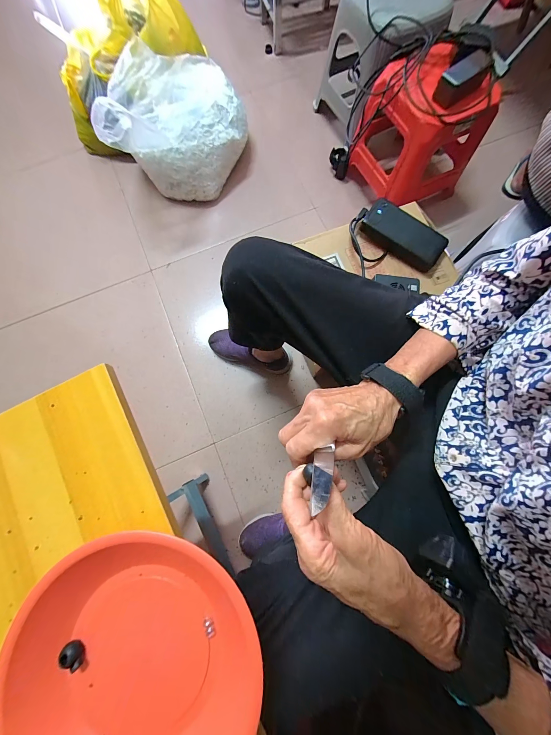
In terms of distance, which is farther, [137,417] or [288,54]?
[288,54]

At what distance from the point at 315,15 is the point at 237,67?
1.255 ft

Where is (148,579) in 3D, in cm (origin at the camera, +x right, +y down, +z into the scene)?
(-11.3, 18.9, 23.1)

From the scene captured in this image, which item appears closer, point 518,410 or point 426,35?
point 518,410

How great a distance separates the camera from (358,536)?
193 millimetres

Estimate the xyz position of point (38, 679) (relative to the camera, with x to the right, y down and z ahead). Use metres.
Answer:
(-0.182, 0.239, 0.198)

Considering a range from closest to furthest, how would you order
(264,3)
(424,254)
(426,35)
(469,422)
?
(469,422) < (424,254) < (426,35) < (264,3)

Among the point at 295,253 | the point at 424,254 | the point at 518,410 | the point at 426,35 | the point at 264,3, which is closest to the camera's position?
the point at 518,410

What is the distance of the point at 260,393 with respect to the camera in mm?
759

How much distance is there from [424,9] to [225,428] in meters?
1.17

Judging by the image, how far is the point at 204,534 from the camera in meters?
0.62

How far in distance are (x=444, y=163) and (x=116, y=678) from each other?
1.28 metres

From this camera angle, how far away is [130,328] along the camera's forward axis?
0.80m

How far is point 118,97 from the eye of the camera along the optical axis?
2.280 ft

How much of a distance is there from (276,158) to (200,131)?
0.27 metres

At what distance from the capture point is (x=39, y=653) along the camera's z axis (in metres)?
0.20

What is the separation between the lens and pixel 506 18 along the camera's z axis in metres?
0.84

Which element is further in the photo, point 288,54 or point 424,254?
point 288,54

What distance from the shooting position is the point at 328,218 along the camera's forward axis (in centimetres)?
86.1

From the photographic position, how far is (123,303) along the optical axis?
0.81m

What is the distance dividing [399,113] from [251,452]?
0.92 m

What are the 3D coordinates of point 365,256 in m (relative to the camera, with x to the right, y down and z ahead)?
(0.171, -0.211, 0.493)

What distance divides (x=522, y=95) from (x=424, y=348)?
1198mm
